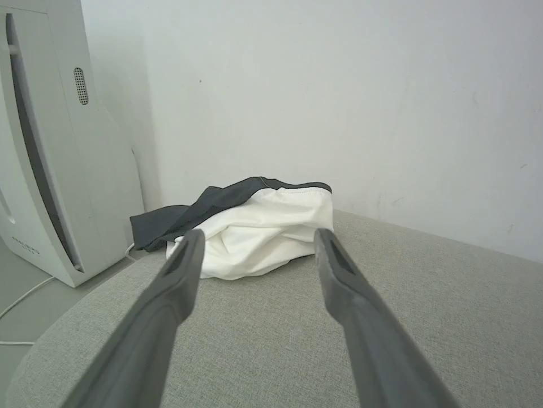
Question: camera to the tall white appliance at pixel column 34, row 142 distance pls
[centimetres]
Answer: 62.1

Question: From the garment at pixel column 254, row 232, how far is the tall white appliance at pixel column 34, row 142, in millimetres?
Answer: 621

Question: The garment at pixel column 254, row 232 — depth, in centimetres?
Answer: 34.0

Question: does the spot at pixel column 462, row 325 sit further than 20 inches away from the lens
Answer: No

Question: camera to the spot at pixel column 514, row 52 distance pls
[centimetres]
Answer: 46.6

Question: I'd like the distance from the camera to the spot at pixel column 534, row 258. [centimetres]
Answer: 57.3

